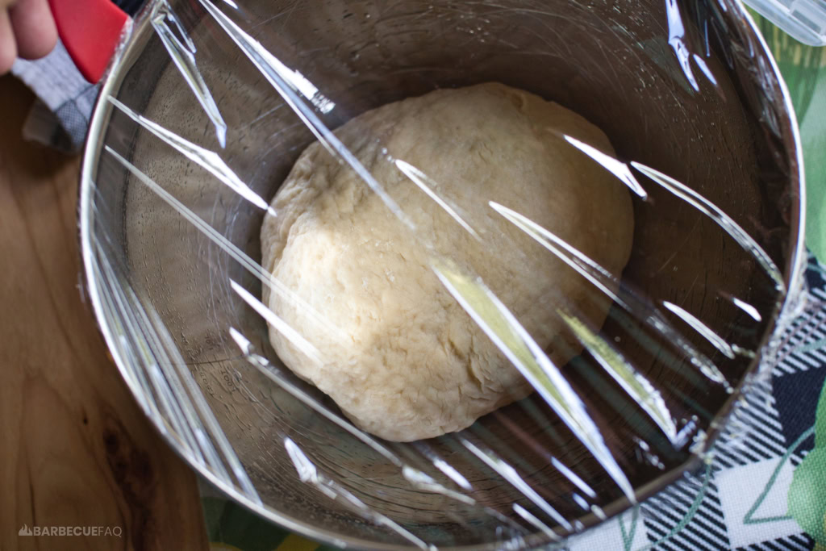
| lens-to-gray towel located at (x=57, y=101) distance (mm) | 298 |
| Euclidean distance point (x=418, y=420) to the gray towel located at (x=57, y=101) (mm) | 211 |
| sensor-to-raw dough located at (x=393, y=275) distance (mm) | 289 |
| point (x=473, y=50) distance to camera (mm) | 303 |
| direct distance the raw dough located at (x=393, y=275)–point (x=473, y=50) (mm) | 108 |
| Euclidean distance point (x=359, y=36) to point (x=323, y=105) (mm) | 37 |
